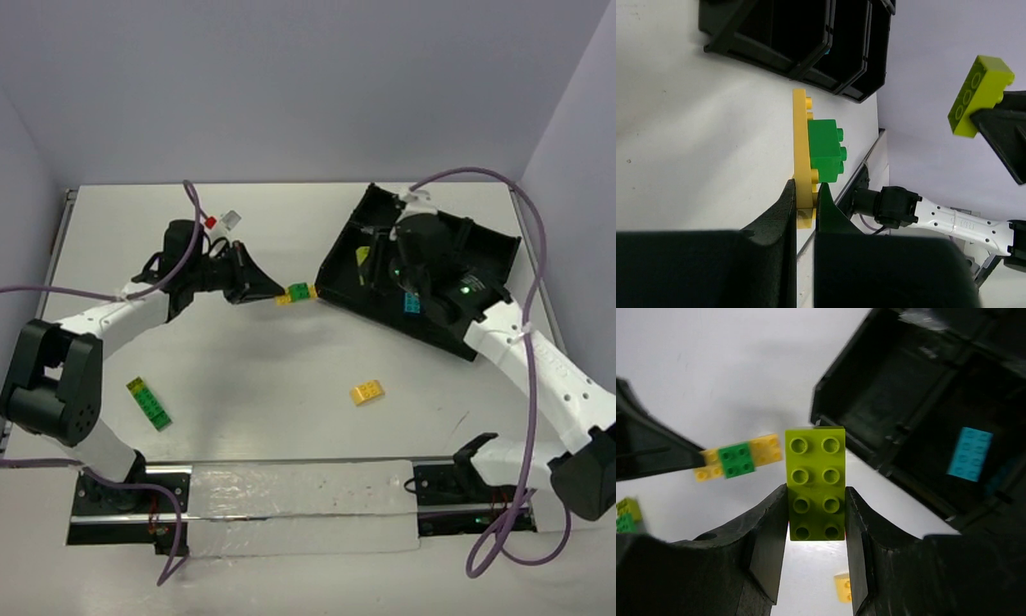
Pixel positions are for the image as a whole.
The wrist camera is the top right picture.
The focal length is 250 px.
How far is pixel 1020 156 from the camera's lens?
211 millimetres

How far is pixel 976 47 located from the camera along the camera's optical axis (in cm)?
56.1

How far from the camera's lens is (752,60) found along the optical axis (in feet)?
0.841

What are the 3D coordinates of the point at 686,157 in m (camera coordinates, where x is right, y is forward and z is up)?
(-0.126, 0.236, -0.002)

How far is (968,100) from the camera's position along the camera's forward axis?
0.208 metres

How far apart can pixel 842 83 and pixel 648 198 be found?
30.7 centimetres

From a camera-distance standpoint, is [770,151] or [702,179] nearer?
[702,179]

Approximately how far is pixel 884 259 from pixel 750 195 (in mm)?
303

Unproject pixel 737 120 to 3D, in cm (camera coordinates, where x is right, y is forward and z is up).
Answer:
(-9.4, 28.4, 4.0)

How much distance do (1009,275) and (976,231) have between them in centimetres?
75.3

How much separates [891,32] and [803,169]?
24.05 inches

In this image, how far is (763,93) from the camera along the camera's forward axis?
0.316 m

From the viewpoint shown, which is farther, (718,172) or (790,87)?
(790,87)

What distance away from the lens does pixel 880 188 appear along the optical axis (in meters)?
0.815

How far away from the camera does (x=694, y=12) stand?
226 mm

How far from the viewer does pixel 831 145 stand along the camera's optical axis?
0.152m

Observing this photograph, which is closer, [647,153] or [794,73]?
[647,153]
